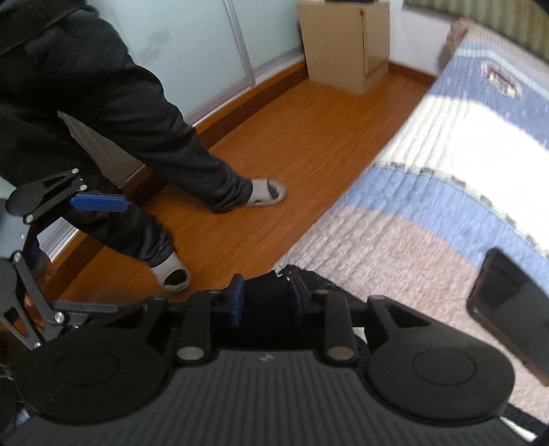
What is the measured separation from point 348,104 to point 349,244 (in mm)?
1179

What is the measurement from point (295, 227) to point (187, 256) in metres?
0.388

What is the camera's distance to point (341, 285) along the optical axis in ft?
0.673

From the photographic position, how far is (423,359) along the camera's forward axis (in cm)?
4.8

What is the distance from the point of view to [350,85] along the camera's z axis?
1224 mm

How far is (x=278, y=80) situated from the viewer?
124.2 cm

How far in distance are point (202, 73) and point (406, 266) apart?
3.590ft

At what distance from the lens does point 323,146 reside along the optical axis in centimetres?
104.9

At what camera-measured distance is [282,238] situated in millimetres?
841

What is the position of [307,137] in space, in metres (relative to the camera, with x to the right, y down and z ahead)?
(0.194, -0.357, 1.095)

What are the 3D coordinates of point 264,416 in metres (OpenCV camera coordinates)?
(0.000, 0.038, 0.038)

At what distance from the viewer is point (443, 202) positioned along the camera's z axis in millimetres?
248

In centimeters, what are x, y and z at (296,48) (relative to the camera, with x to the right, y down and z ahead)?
(18.7, -98.9, 126.4)

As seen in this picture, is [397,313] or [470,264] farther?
[470,264]

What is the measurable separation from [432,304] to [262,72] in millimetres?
1328

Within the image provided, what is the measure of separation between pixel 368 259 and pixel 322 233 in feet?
0.187

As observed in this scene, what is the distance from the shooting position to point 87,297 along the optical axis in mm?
865

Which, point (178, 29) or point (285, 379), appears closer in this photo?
point (285, 379)

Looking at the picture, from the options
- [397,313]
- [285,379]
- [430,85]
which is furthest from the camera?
[430,85]

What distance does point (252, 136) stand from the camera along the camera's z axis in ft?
3.826

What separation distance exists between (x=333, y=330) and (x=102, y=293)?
1.080m

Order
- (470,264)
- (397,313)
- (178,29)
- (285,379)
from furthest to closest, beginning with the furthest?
1. (178,29)
2. (470,264)
3. (397,313)
4. (285,379)

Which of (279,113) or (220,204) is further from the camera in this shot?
(279,113)
